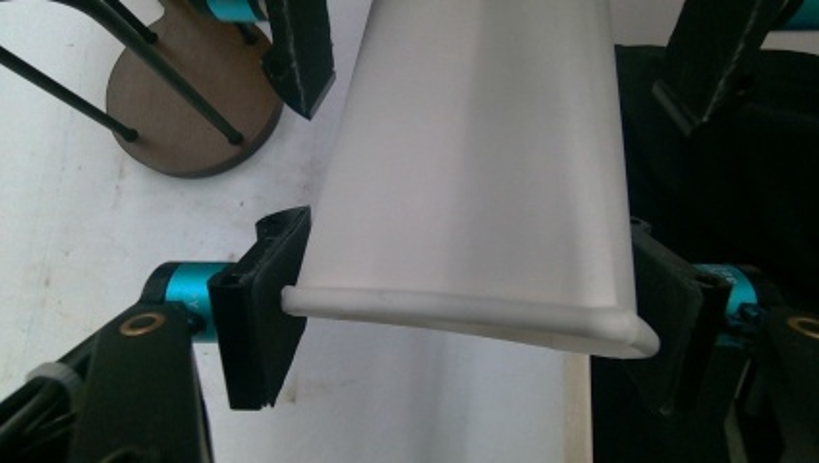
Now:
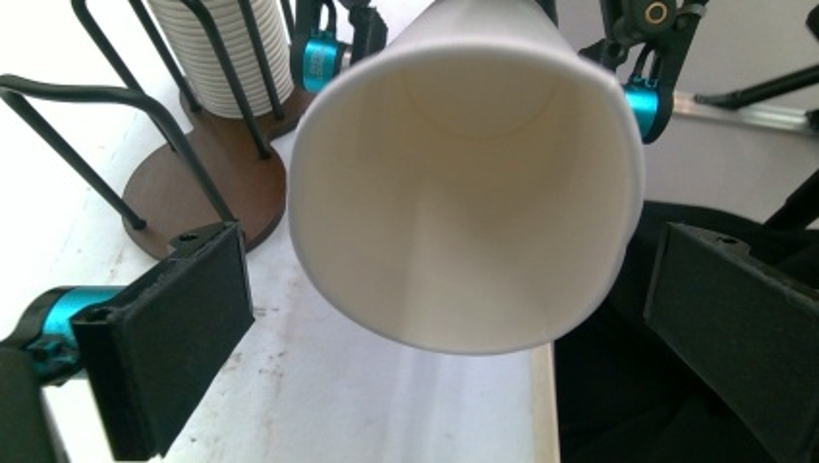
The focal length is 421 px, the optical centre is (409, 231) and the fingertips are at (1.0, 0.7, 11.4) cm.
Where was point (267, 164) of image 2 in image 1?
[255, 50]
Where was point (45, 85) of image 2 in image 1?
out of view
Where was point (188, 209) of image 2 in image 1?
[177, 112]
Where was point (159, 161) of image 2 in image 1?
[133, 60]
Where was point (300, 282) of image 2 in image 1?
[310, 185]
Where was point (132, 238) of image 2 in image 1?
[127, 151]
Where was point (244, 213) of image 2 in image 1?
[237, 111]
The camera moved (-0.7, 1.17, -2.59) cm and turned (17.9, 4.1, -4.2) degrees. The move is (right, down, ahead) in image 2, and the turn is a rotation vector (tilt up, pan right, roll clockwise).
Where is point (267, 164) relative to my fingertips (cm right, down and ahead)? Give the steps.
In image 1: (255, 50)
Lens distortion: small
Corrected for the turn = (255, 50) rotated by (-17.9, -4.1, 4.2) degrees = (243, 178)
Disparity in x = 243 - 267 = -24 px
Pixels from centre = 243 - 409 = -166 px
Depth = (focal length * move right - pixels from centre * move ahead) / disparity = (421 * (-0.7) - (-166) * (-2.59)) / (-24) = (-294.7 - 429.94) / (-24) = -724.64 / (-24) = 30.2 cm
Right of the camera = (x - centre x) * depth / focal length = (267 - 409) * 30.2 / 421 = -10.2 cm
Down from the camera = (y - centre y) * depth / focal length = (164 - 231) * 30.2 / 421 = -4.8 cm
From the fingertips = (right, down, depth) - fingertips = (-10.2, -4.8, 30.2) - (1.0, 0.7, 11.4) = (-11.2, -5.5, 18.8) cm
Between the fingers? no
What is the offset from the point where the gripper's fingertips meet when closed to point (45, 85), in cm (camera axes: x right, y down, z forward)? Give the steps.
In image 1: out of view, so can't triangulate
Estimated depth: about 15.9 cm
Right of the camera: about -13.9 cm
Down from the camera: about -5.6 cm
From the fingertips = (right, down, depth) - fingertips = (-13.9, -5.6, 15.9) - (1.0, 0.7, 11.4) = (-14.9, -6.3, 4.5) cm
Between the fingers? no
